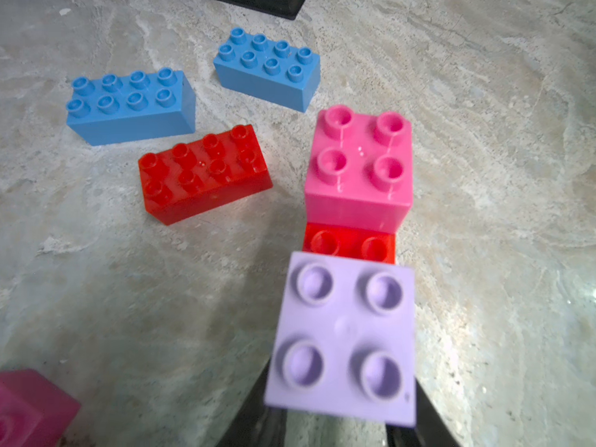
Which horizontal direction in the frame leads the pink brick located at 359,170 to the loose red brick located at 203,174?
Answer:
left
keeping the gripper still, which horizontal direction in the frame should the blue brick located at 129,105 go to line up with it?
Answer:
right
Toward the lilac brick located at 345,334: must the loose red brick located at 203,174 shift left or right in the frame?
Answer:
right
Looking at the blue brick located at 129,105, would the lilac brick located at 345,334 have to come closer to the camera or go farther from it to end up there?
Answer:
farther
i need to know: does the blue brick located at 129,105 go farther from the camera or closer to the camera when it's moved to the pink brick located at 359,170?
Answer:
closer
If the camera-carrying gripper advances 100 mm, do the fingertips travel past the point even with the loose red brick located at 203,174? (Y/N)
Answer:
Y
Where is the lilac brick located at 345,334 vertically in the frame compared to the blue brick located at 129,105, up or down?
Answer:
down
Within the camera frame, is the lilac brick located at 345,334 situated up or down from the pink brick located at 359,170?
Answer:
down
